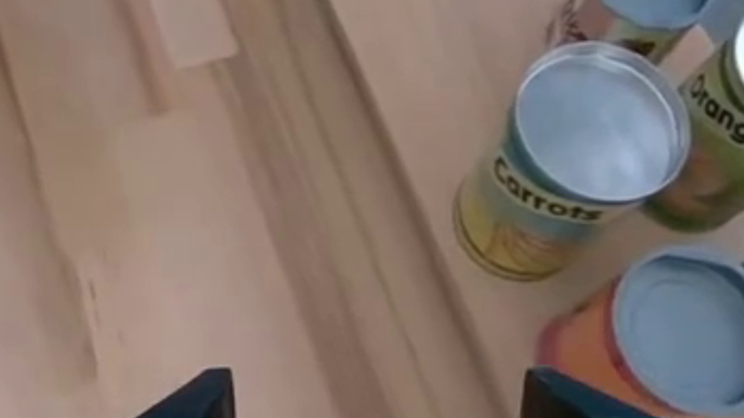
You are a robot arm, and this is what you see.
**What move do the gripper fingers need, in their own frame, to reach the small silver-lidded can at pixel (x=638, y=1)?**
14.0 cm right, then 6.2 cm up, then 26.3 cm forward

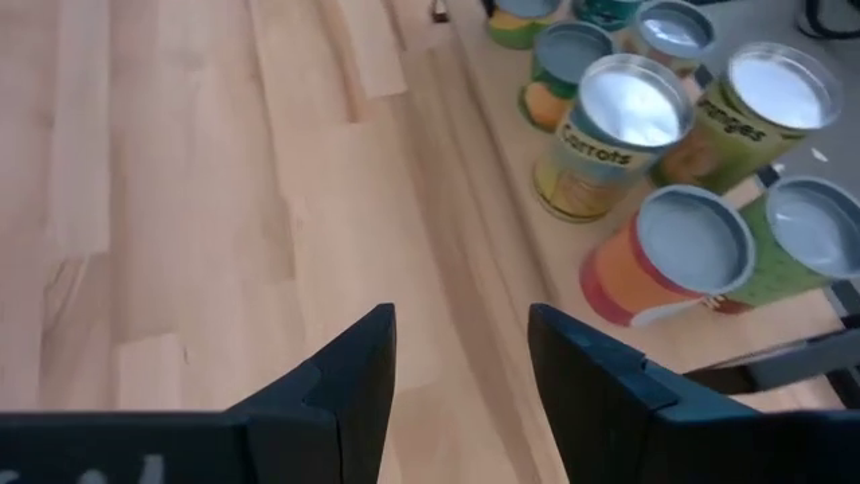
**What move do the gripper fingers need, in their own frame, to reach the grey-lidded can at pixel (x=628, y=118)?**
10.6 cm right, then 3.5 cm up, then 17.0 cm forward

